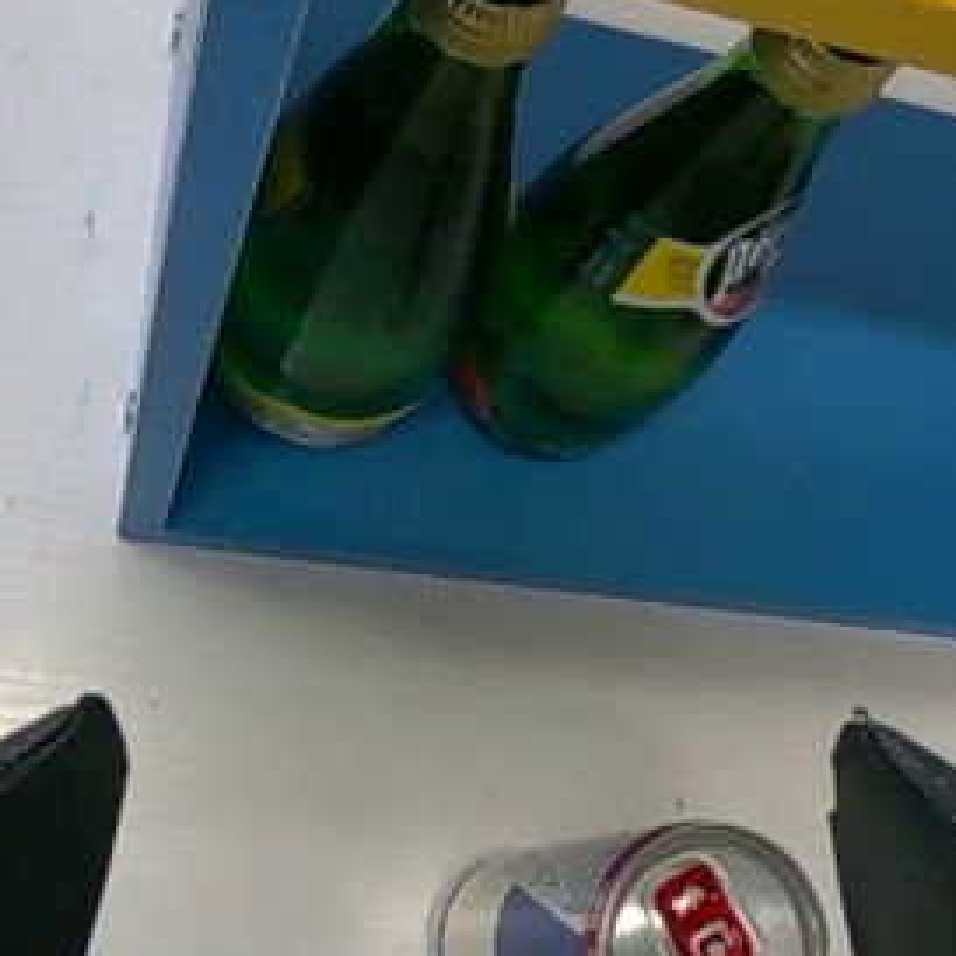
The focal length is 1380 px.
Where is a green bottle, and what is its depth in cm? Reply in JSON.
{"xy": [646, 239], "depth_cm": 30.8}
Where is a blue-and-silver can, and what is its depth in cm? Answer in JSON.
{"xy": [660, 950], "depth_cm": 27.0}
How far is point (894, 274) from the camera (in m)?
0.481
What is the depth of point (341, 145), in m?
0.281
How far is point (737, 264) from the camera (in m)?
0.311
